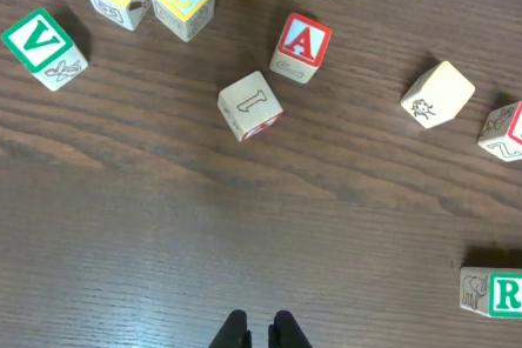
**Question:** What's the minimum gripper opening that fits around the wooden cube @ (305, 38)?
**Answer:** approximately 3.0 cm

**Question:** Find the depth of the block @ (35, 39).
**Answer:** approximately 21.9 cm

**Question:** How far into the scene is the wooden cube @ (305, 38), counting from the camera?
**Answer:** approximately 24.3 cm

